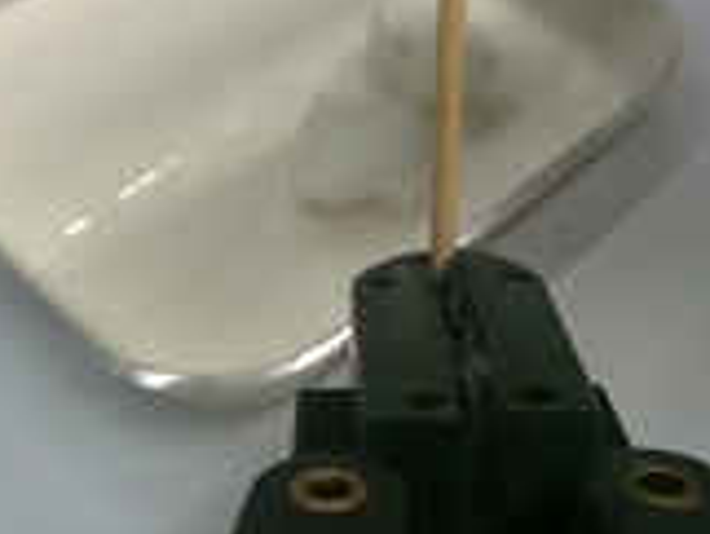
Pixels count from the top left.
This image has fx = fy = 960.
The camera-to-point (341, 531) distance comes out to 0.067 m.
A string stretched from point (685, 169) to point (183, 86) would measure 0.115 m.
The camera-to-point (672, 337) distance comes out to 0.181 m.
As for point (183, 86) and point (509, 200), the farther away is point (183, 86).
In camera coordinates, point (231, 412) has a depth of 0.170 m.
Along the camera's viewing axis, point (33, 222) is 0.198 m out.
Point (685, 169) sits 0.210 m from the camera.
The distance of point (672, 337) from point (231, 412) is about 0.084 m.
